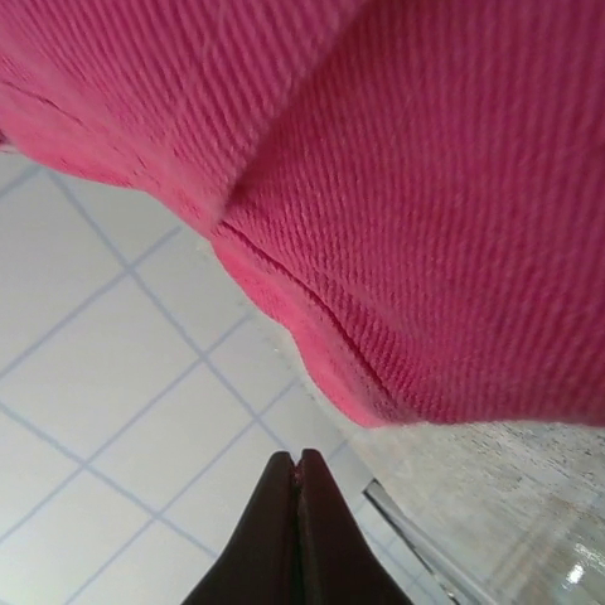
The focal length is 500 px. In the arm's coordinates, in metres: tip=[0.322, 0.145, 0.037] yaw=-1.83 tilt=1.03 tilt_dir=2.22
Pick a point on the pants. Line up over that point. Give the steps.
Pants: at (454, 189)
Going straight down, the gripper lands at: (356, 415)
Error right in the picture ≈ -0.006 m (measured in the arm's xy plane; from this camera angle, the point appears right of the landing spot)
Error up in the picture ≈ 0.063 m
Picture right, in the arm's axes = (cos(yaw), sin(yaw)) = (cos(-1.83), sin(-1.83)) = (-0.256, -0.967)
Picture up, in the arm's axes = (-sin(yaw), cos(yaw)) = (0.967, -0.256)
Move = error right · picture right + error up · picture up = -0.006 · (-0.256, -0.967) + 0.063 · (0.967, -0.256) = (0.062, -0.010) m
Goal = tip + move = (0.322, 0.145) + (0.062, -0.010) = (0.384, 0.135) m
Distance to move = √(0.062² + (-0.010)²) = 0.063 m
Lined up already (within 0.02 m)? 0.063 ≥ 0.02, so no
